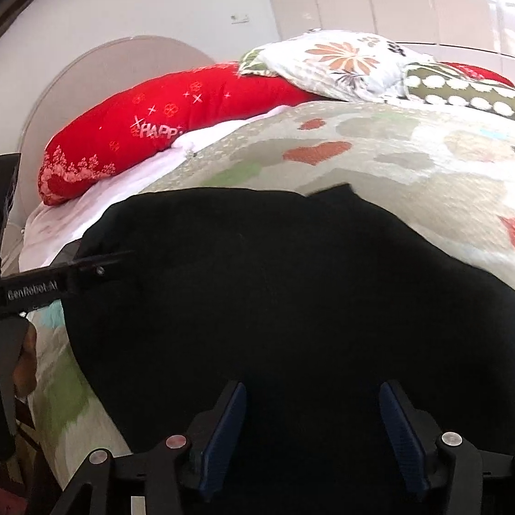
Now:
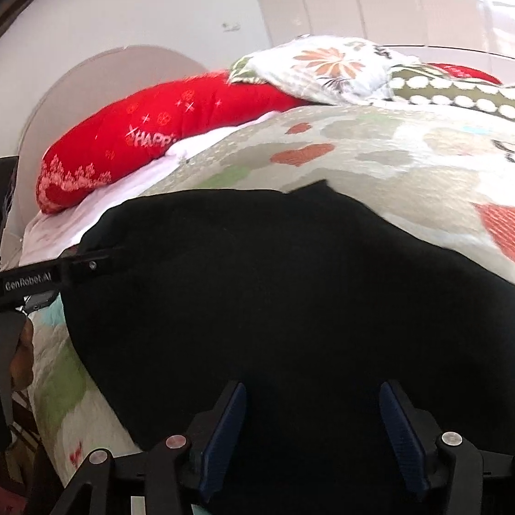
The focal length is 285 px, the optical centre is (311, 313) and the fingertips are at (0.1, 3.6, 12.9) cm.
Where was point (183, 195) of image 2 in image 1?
[190, 192]
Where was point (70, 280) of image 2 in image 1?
[76, 287]
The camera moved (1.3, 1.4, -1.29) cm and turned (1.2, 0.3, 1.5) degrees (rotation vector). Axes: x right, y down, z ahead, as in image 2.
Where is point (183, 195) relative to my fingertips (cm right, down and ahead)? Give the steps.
Match in image 1: (190, 192)
Lens distortion: too large to triangulate
Estimated depth ≈ 24.7 cm
Right of the camera ≈ -12.8 cm
Down from the camera ≈ -11.8 cm
Offset = (right, down, depth) - fingertips = (-12.8, -11.8, 24.7) - (0.1, 3.6, 12.9) = (-12.9, -15.4, 11.8) cm
Between the fingers? no
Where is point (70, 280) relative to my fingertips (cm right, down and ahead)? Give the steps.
Match in image 1: (76, 287)
Lens distortion: too large to triangulate
Estimated depth ≈ 12.1 cm
Right of the camera ≈ -14.1 cm
Down from the camera ≈ -1.9 cm
Offset = (right, down, depth) - fingertips = (-14.1, -1.9, 12.1) - (0.1, 3.6, 12.9) = (-14.2, -5.5, -0.8) cm
Between the fingers? no
